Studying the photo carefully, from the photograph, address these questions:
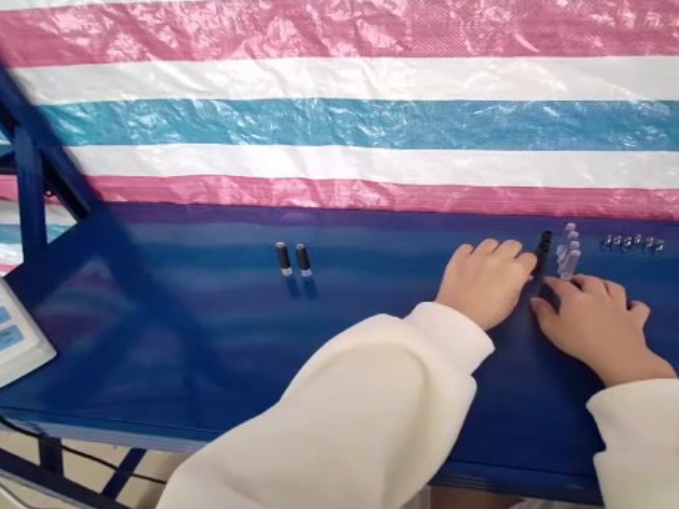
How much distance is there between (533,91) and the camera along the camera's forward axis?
48.1 centimetres

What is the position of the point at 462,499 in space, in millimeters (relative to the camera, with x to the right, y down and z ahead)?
(220, 568, 833)

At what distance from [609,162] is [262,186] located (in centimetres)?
43.8

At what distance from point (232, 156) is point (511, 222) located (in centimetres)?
38.8

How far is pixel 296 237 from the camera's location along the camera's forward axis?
69.0cm

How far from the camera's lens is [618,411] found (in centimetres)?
30.2

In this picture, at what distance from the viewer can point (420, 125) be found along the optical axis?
0.526 meters

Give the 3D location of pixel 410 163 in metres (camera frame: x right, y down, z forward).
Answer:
(0.089, -0.148, 0.562)

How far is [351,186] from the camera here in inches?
24.04

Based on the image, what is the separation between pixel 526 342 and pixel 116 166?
0.590m

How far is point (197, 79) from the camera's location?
545 mm

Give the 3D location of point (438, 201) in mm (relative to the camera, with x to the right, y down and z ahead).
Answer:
(129, -91, 592)

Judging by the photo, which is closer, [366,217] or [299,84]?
[299,84]

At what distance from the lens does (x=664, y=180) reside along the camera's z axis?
0.523 m

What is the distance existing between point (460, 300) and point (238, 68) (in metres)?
0.416

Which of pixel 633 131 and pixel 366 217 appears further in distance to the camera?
pixel 366 217

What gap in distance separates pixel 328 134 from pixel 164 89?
0.668 feet

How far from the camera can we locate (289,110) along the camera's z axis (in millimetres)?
555

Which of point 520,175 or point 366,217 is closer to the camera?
point 520,175

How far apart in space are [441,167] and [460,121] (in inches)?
2.92

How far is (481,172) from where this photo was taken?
552 millimetres
